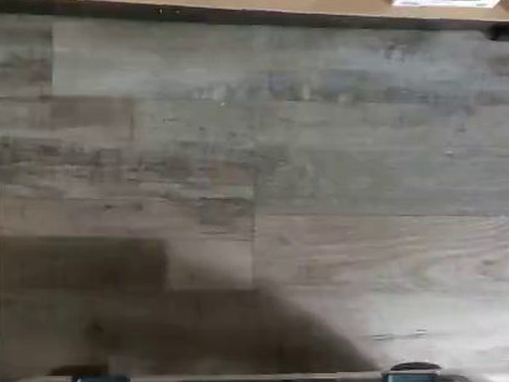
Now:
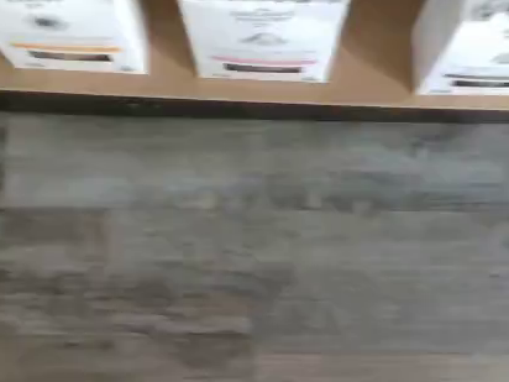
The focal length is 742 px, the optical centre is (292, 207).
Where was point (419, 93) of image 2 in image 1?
[394, 4]
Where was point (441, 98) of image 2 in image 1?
[412, 9]
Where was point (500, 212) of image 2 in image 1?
[456, 104]
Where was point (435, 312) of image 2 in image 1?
[401, 183]
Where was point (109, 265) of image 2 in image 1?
[139, 143]
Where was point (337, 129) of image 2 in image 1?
[325, 33]
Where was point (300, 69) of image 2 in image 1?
out of view
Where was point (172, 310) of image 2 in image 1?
[191, 181]
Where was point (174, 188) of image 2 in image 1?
[191, 81]
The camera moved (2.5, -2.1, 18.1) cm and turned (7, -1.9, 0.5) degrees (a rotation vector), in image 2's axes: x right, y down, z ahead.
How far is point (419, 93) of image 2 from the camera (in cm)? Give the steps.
Same point in image 1: (394, 4)
Lens distortion: small
Corrected for the turn = (394, 4) rotated by (-7, 1.9, -0.5) degrees = (415, 97)
Disparity in x = 415 - 419 = -4 px, too small to triangulate
Estimated depth ≈ 70.9 cm
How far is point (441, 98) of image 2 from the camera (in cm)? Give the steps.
Same point in image 1: (412, 9)
Lens distortion: small
Corrected for the turn = (412, 9) rotated by (-7, 1.9, -0.5) degrees = (433, 102)
Disparity in x = 433 - 441 = -8 px, too small to triangulate
Estimated depth ≈ 71.1 cm
